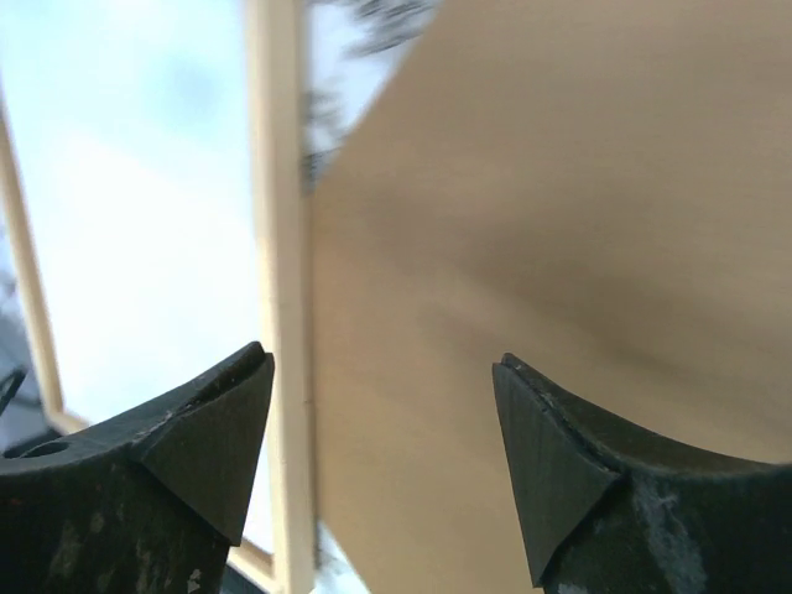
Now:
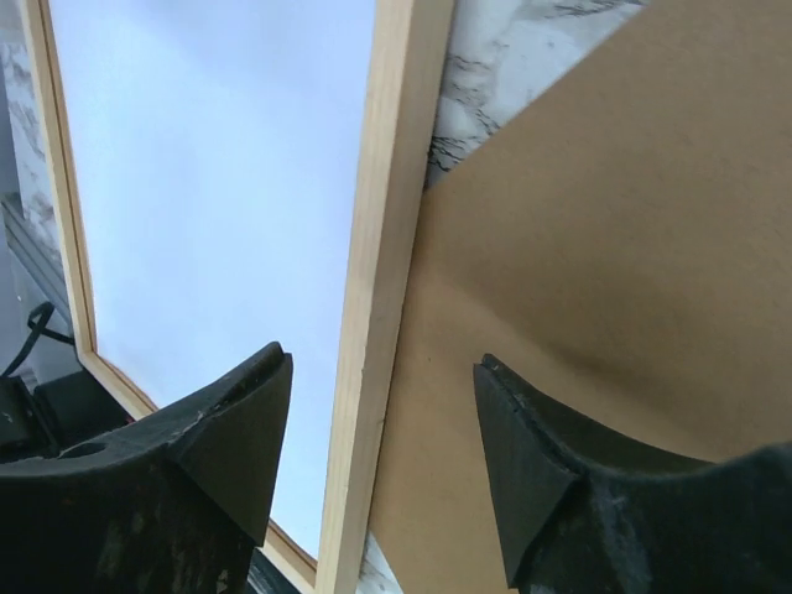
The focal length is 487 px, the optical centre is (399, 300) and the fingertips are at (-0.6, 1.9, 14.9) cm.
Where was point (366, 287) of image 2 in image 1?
[272, 277]
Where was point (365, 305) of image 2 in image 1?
[273, 293]
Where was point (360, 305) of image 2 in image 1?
[270, 294]
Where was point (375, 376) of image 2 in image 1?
[291, 359]
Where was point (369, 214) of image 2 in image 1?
[266, 221]
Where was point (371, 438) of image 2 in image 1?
[300, 418]
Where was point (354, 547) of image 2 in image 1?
[303, 531]
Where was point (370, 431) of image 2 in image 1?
[297, 411]
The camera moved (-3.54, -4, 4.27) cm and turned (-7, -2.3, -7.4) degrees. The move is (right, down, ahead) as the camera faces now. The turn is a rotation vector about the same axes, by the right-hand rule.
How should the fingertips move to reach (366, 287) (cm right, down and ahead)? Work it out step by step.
Match in image 1: (272, 277)
Lens distortion: small
With the camera's turn undone = (272, 277) rotated by (7, 2.3, 7.4) degrees = (299, 202)
Shift in y = 202 - 287 = -85 px
Pixels from centre = 202 - 300 = -98 px
Depth = (focal length * move down - pixels from centre * move ahead) / shift = (487 * (-4) - (-98) * 4.27) / (-85) = (-1948 - (-418.46)) / (-85) = -1529.54 / (-85) = 18.0 cm
Right of the camera = (x - centre x) * depth / focal length = (366 - 399) * 18.0 / 487 = -1.2 cm
Down from the camera = (y - centre y) * depth / focal length = (287 - 300) * 18.0 / 487 = -0.5 cm
Offset = (right, down, depth) - fingertips = (-1.2, -0.5, 18.0) - (-0.6, 1.9, 14.9) = (-0.6, -2.4, 3.1) cm
Would the fingertips close on that exact spot? no
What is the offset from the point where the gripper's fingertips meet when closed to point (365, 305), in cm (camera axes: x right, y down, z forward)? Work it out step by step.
Match in image 1: (273, 293)
Lens distortion: small
With the camera's turn undone = (273, 293) rotated by (7, 2.3, 7.4) degrees = (298, 219)
Shift in y = 219 - 305 = -86 px
Pixels from centre = 219 - 300 = -81 px
Depth = (focal length * move down - pixels from centre * move ahead) / shift = (487 * (-4) - (-81) * 4.27) / (-86) = (-1948 - (-345.87)) / (-86) = -1602.13 / (-86) = 18.6 cm
Right of the camera = (x - centre x) * depth / focal length = (365 - 399) * 18.6 / 487 = -1.3 cm
Down from the camera = (y - centre y) * depth / focal length = (305 - 300) * 18.6 / 487 = 0.2 cm
Offset = (right, down, depth) - fingertips = (-1.3, 0.2, 18.6) - (-0.6, 1.9, 14.9) = (-0.7, -1.7, 3.7) cm
Would the fingertips close on that exact spot? no
